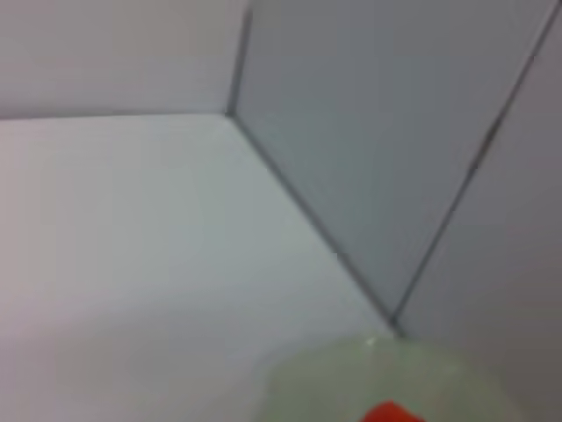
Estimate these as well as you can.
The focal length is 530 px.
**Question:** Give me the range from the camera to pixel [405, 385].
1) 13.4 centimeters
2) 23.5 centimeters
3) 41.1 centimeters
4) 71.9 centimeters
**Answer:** 3)

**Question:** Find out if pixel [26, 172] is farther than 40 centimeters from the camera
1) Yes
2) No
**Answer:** 1)

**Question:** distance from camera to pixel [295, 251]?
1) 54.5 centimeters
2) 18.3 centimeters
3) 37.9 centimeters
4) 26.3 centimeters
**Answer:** 1)

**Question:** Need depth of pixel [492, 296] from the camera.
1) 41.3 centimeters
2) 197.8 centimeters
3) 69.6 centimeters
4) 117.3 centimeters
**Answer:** 1)

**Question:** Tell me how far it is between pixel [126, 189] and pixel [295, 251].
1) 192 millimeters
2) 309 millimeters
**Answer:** 1)

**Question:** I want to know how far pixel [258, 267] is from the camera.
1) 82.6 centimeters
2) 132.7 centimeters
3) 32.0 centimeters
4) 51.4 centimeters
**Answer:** 4)

